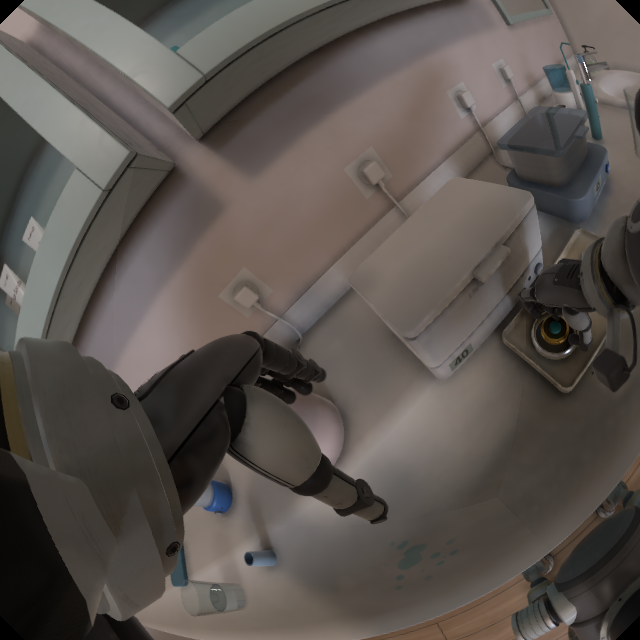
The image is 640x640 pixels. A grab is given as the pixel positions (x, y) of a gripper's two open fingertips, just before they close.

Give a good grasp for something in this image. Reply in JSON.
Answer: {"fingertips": [[259, 540], [274, 575]]}

